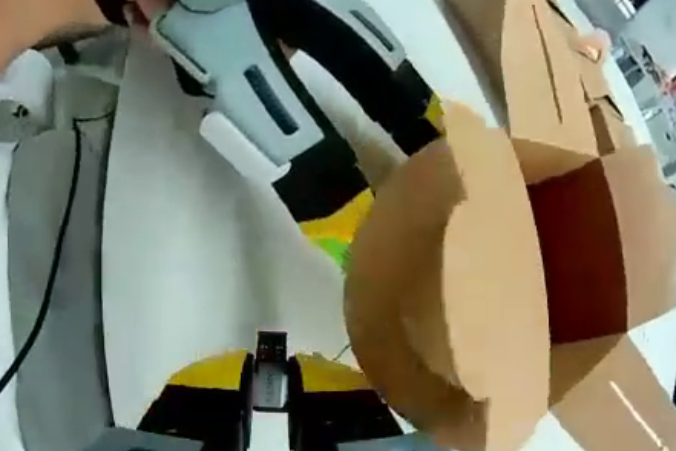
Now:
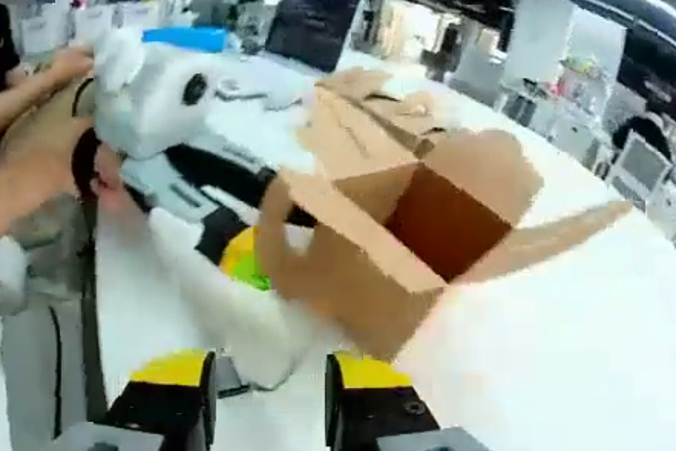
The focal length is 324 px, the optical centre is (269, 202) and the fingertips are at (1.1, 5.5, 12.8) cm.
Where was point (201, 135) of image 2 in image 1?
out of view
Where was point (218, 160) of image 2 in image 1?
[338, 26]
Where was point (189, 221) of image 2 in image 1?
[270, 158]
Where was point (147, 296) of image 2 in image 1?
[184, 185]
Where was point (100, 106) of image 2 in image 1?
out of view
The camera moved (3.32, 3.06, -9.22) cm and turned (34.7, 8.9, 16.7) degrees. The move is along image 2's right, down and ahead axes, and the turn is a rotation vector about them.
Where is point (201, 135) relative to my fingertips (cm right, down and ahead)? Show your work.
In image 1: out of view, so can't triangulate
Depth by eye: about 24.8 cm
Right of the camera: about -5.4 cm
Down from the camera: about -5.3 cm
Offset = (right, down, depth) - fingertips = (-5.4, -5.3, 24.8) - (1.1, 5.5, 12.8) = (-6.5, -10.8, 12.0) cm
Between the fingers? no
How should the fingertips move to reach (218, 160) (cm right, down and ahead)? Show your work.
In image 1: (338, 26)
Lens distortion: too large to triangulate
Depth by eye: about 24.1 cm
Right of the camera = (x - centre x) * depth / focal length = (218 - 269) * 24.1 / 324 = -3.8 cm
Down from the camera = (y - centre y) * depth / focal length = (160 - 202) * 24.1 / 324 = -3.1 cm
Offset = (right, down, depth) - fingertips = (-3.8, -3.1, 24.1) - (1.1, 5.5, 12.8) = (-4.9, -8.6, 11.3) cm
Between the fingers? no
